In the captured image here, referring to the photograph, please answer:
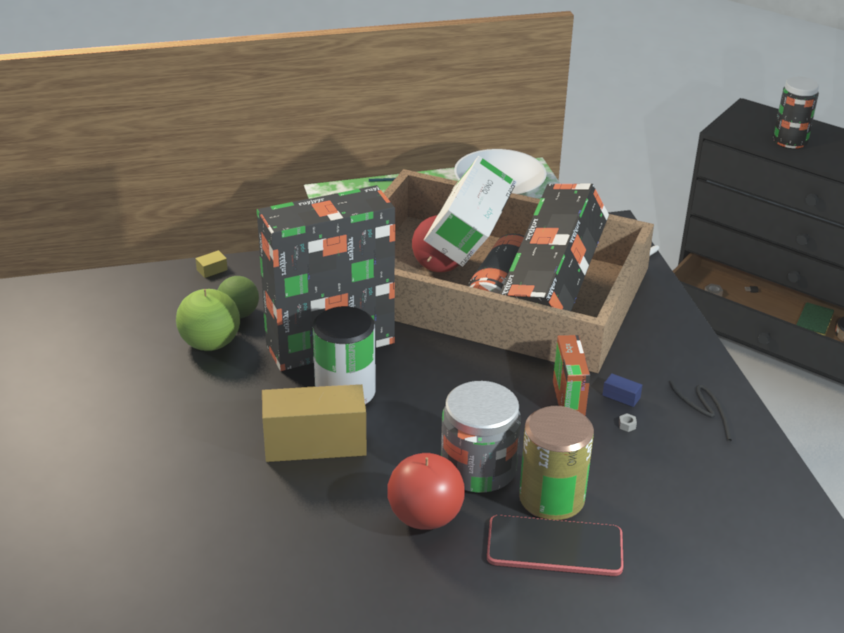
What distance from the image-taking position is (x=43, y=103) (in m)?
1.993

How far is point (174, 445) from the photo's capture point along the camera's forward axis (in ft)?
4.883

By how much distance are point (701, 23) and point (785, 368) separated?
83.00 inches

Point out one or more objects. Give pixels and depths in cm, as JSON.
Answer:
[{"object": "nut", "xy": [627, 423], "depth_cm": 151.9}, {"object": "phone", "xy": [555, 545], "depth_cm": 135.8}]

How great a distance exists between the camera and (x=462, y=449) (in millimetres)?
1395

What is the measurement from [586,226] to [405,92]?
0.588 m

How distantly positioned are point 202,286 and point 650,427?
0.648 m

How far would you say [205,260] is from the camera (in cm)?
176.9

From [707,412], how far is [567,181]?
2333 millimetres

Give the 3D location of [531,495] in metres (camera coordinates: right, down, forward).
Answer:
(0.120, 0.197, 1.388)

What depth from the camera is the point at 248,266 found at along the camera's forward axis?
1.793 metres

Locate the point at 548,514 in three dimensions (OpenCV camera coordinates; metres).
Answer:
(0.139, 0.218, 1.390)

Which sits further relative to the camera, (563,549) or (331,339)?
(331,339)

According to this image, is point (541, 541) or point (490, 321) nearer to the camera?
point (541, 541)

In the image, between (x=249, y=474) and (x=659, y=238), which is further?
(x=659, y=238)

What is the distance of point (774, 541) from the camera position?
4.528 ft

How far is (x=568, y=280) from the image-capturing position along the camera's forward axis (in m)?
1.626

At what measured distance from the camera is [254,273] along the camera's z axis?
70.06 inches
